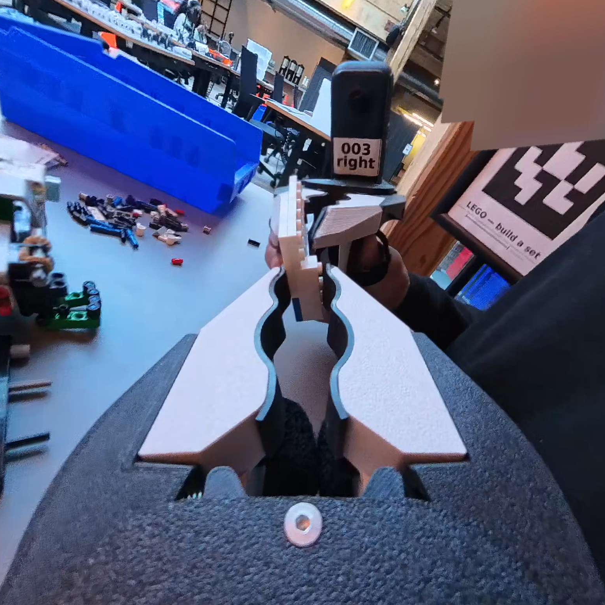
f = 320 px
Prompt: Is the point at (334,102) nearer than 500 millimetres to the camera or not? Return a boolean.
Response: True

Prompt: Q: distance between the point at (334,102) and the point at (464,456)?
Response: ~257 millimetres

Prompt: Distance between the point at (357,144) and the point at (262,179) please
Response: The distance is about 3436 millimetres.

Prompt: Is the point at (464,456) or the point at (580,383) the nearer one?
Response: The point at (464,456) is in front.

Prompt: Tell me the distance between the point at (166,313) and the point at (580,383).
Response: I'd say 290 millimetres.

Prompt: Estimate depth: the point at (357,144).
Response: 256 millimetres.

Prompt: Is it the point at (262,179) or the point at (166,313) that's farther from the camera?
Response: That would be the point at (262,179).

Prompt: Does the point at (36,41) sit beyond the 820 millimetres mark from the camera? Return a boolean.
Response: False

